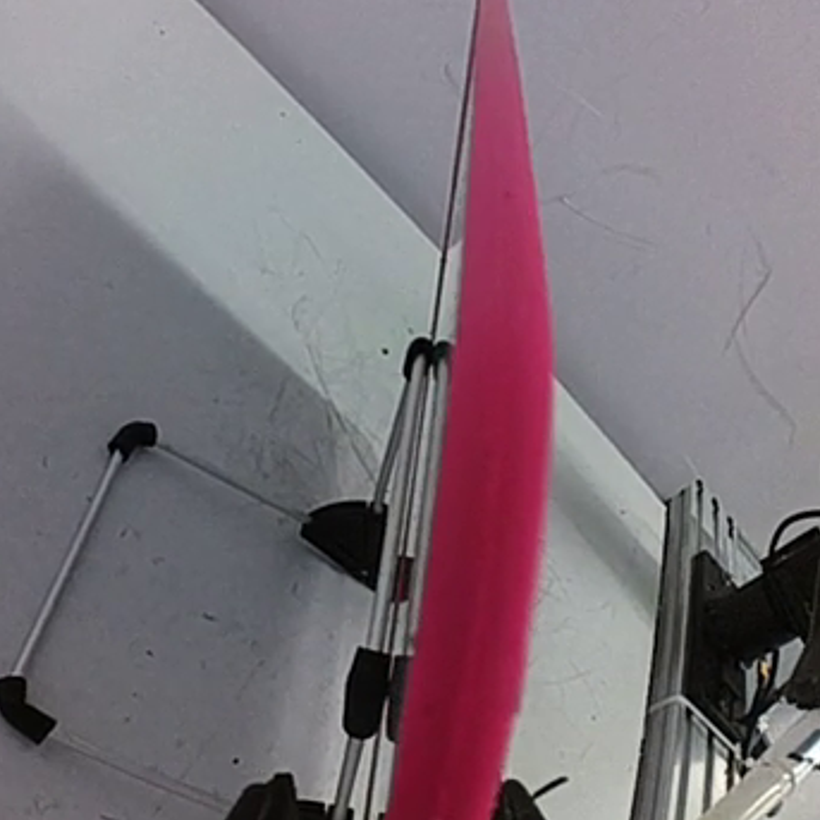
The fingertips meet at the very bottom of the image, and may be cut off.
end effector lateral offset to the pink blade (cm; positive means left) = -0.5
the pink blade camera distance (cm) = 4.6
